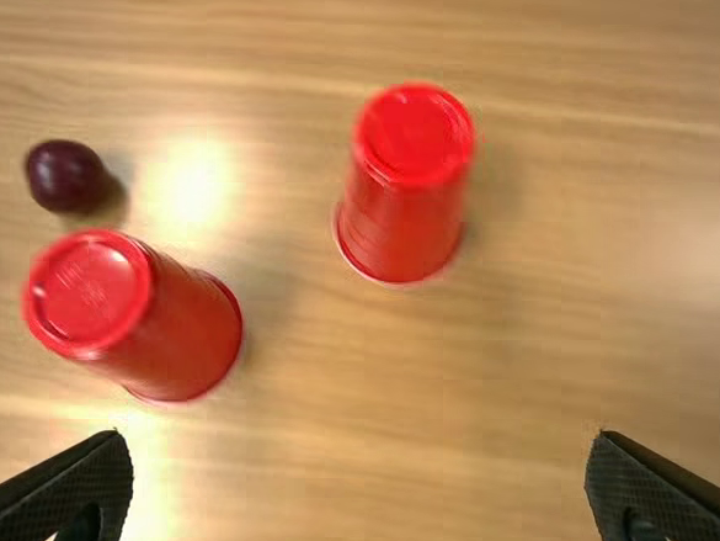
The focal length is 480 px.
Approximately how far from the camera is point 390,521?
0.29m

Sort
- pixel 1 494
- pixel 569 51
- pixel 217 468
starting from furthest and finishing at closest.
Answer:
1. pixel 569 51
2. pixel 217 468
3. pixel 1 494

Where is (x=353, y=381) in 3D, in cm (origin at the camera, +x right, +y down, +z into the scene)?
(-0.4, 7.5, 32.1)

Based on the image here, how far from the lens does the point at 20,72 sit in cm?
40.1

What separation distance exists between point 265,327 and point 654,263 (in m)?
0.28

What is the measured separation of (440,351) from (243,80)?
0.27 m

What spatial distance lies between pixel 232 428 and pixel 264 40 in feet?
1.04

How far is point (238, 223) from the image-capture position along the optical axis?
14.04 inches

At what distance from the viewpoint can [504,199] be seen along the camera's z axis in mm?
362

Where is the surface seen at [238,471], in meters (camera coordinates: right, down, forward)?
(-0.079, 0.130, 0.303)

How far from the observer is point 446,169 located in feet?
0.80

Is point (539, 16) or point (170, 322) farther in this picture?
point (539, 16)

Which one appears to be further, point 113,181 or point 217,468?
point 113,181

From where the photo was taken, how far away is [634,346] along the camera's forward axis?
1.074ft

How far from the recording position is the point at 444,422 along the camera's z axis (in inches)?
12.31

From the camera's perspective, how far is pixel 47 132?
0.38 metres

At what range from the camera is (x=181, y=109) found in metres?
0.39

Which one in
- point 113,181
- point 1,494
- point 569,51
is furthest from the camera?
point 569,51

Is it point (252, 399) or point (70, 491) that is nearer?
point (70, 491)

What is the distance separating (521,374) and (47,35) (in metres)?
0.48

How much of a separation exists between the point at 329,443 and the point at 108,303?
163 mm

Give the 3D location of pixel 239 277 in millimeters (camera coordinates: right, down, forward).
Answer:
(-87, 5, 343)

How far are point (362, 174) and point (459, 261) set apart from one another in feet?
0.40
